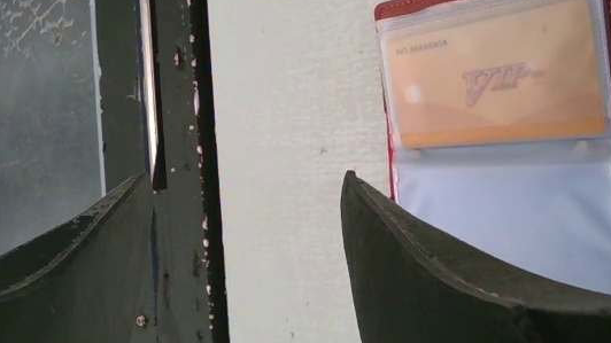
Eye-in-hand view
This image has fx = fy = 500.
Quick one: is the wallet right or left of the gripper in the frame?
Answer:
right
Using the gold card as the origin, is the wallet up or down along the image's vertical axis?
Answer:
down
For alignment with the gripper, which side of the frame should the gold card be shifted toward?
Answer:
left
Is a 0.047 metres forward movement of the gripper going to overshoot the gold card with the fingertips?
Answer:
no
